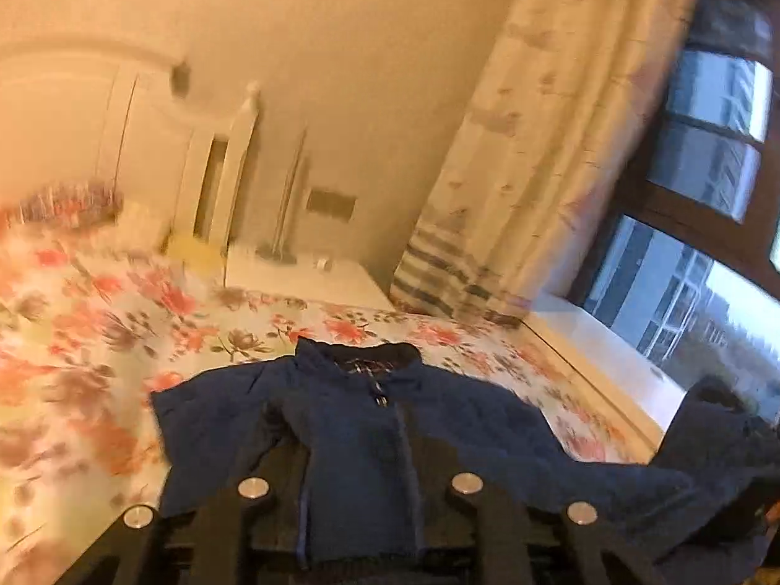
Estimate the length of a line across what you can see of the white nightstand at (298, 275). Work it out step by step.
Actual span ~ 51.1 cm
Opposite edges: (226, 264), (378, 287)
Span in pixels = sqrt((378 - 226)**2 + (287 - 264)**2) = 154 px
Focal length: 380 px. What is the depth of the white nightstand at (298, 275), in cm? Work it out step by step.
Distance = focal length * actual span / span in pixels = 380 * 51.1 / 154 = 126.1 cm
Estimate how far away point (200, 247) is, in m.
1.140
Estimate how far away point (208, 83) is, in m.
0.999
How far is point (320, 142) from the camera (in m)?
1.213
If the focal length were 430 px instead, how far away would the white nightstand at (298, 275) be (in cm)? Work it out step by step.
Distance = focal length * actual span / span in pixels = 430 * 51.1 / 154 = 142.7 cm
